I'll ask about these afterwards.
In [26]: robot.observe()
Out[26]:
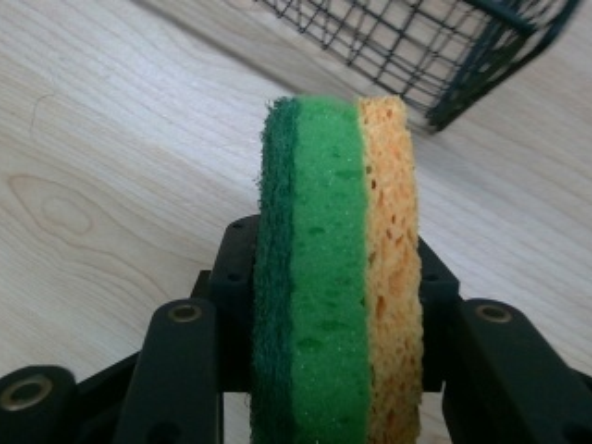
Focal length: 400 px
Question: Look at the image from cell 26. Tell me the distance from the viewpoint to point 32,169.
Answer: roughly 0.177 m

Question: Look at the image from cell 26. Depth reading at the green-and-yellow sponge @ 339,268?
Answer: roughly 0.065 m

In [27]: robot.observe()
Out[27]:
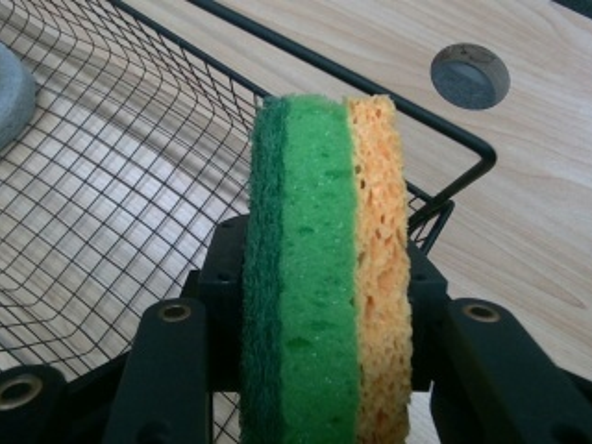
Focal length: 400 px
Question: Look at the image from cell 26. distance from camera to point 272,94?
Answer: roughly 0.178 m

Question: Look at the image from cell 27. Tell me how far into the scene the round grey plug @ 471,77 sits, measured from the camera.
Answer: roughly 0.263 m

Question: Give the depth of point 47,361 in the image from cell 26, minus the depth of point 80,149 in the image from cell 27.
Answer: -0.058 m

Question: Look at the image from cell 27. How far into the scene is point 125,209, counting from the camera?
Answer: roughly 0.219 m

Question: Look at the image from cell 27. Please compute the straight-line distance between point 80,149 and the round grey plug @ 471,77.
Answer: roughly 0.246 m

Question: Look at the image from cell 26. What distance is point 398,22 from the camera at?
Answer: roughly 0.179 m

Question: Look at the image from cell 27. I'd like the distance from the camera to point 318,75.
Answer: roughly 0.254 m

